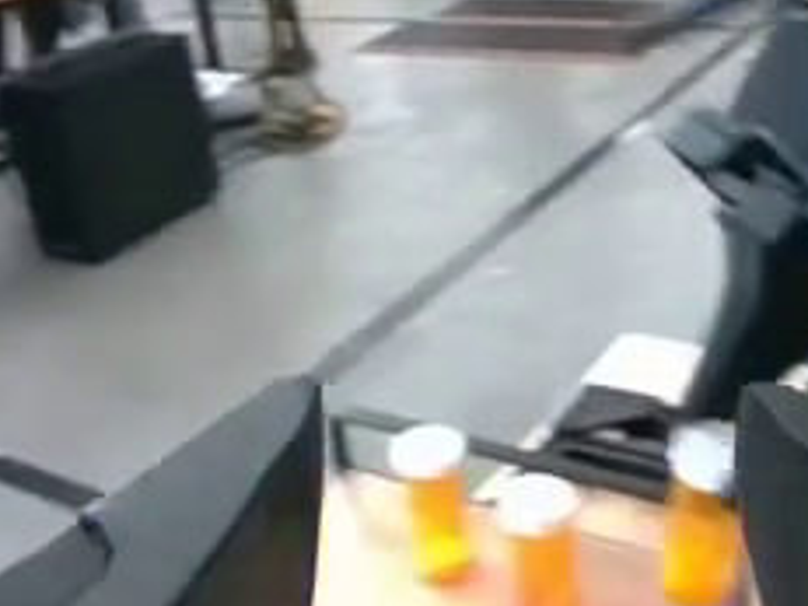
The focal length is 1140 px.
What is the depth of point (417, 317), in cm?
283.0
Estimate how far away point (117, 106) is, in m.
3.293
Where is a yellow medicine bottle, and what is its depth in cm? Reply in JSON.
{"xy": [428, 446], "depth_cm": 45.2}
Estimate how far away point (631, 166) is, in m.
3.547
